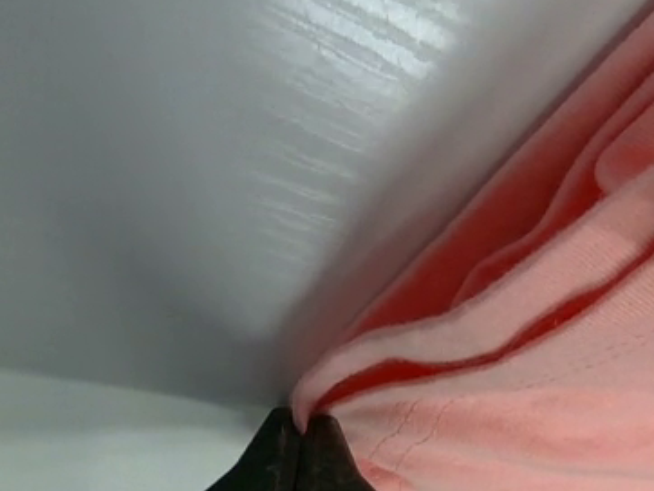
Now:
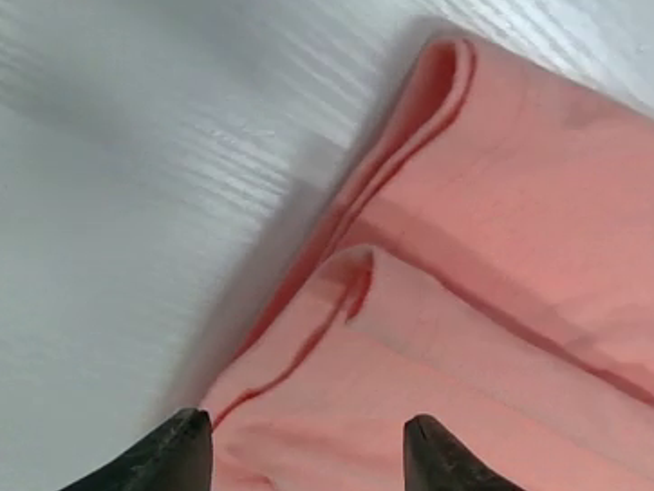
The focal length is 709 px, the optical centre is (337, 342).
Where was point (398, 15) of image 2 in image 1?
out of view
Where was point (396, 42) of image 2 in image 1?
out of view
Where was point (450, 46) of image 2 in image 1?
out of view
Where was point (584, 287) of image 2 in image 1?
out of view
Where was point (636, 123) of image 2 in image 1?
out of view
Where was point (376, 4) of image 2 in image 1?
out of view
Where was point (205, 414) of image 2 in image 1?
on the gripper
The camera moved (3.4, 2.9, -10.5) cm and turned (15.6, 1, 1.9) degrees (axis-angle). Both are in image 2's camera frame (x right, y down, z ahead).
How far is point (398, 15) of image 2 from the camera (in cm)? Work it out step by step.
In image 1: out of view, so can't triangulate
Depth by eye ~ 17.5 cm
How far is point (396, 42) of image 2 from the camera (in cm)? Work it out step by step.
In image 1: out of view, so can't triangulate
Depth by eye ~ 18.0 cm
